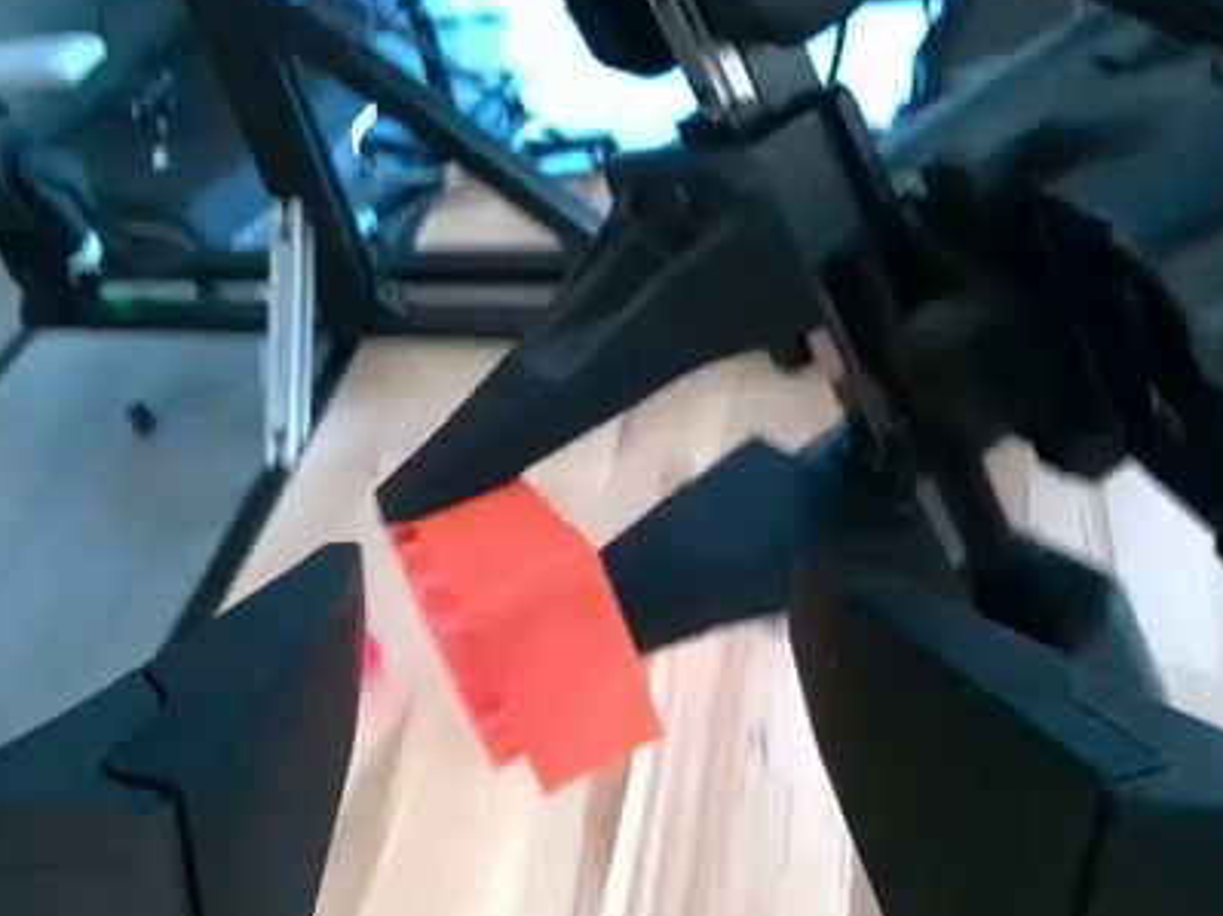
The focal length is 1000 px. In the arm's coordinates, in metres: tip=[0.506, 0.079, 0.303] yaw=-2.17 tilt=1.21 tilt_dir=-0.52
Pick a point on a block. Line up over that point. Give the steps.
Block: at (528, 635)
Going straight down, the gripper lands at: (636, 760)
Gap right in the picture ≈ -0.012 m
Gap up in the picture ≈ 0.010 m
Picture right, in the arm's axes = (cos(yaw), sin(yaw)) = (cos(-2.17), sin(-2.17)) = (-0.564, -0.826)
Picture up, in the arm's axes = (-sin(yaw), cos(yaw)) = (0.826, -0.564)
Move = gap right · picture right + gap up · picture up = -0.012 · (-0.564, -0.826) + 0.010 · (0.826, -0.564) = (0.015, 0.004) m
Goal = tip + move = (0.506, 0.079) + (0.015, 0.004) = (0.521, 0.083) m
Distance to move = √(0.015² + 0.004²) = 0.016 m
Already lined up (within 0.02 m)? 0.016 < 0.02, so yes
